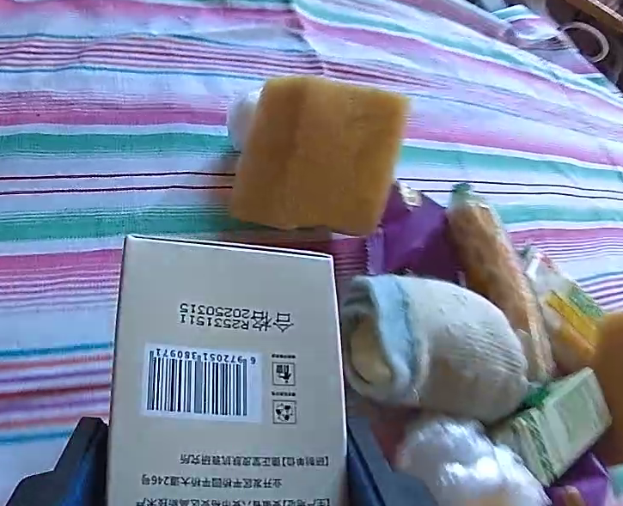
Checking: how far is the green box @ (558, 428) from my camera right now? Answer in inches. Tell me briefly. Close to 8.2 inches.
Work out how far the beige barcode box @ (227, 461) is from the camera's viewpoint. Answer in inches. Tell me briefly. Approximately 4.0 inches.
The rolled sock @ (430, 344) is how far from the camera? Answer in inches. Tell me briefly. Roughly 7.5 inches.
